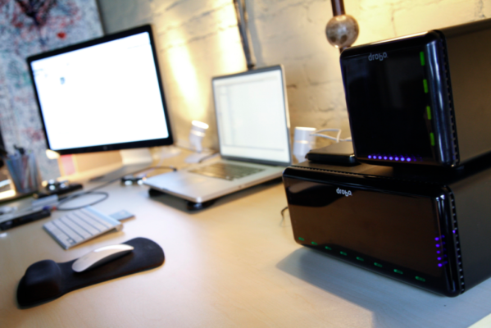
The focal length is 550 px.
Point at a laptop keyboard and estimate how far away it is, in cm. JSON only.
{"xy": [226, 170], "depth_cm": 156.6}
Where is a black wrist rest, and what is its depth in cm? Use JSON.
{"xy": [70, 280], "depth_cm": 110.8}
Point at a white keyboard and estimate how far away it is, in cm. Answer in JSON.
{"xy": [80, 226], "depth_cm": 135.7}
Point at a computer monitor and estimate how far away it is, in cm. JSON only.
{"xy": [102, 94], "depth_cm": 178.0}
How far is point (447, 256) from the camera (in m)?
0.891
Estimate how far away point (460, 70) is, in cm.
88.4
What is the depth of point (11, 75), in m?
2.223
